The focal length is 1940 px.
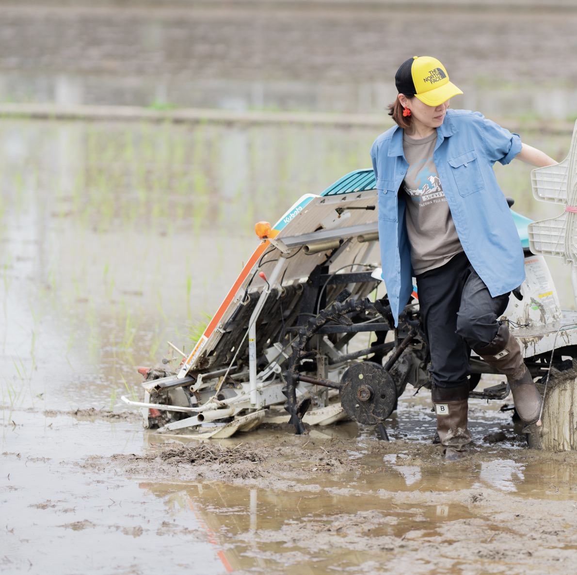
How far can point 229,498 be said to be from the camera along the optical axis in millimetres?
7953

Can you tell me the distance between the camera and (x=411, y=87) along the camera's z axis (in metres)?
8.21

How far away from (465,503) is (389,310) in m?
1.58

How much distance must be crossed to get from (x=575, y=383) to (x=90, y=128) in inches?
811

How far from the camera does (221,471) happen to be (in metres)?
8.55

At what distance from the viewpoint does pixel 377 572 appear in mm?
6469

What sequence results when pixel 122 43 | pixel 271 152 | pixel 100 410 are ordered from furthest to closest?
pixel 122 43
pixel 271 152
pixel 100 410

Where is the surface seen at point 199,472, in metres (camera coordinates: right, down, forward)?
(-0.39, 0.81, 8.55)

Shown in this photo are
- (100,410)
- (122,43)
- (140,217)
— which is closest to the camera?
(100,410)

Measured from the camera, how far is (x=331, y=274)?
10.1 metres

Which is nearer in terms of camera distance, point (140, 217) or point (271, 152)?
point (140, 217)

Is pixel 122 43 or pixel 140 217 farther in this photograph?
pixel 122 43

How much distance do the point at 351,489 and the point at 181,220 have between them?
38.3 ft

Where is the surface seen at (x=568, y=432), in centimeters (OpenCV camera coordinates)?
(127, 66, 883)

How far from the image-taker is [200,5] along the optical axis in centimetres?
5656

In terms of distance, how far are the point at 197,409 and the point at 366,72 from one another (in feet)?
95.4

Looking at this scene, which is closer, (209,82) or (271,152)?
(271,152)

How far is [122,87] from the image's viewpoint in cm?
3600

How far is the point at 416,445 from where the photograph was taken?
937cm

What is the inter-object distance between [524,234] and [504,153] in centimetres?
75

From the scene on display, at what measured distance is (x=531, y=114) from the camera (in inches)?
1155

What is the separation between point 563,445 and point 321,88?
88.5 feet

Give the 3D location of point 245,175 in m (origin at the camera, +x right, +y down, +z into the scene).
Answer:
(-0.52, -1.36, 23.56)
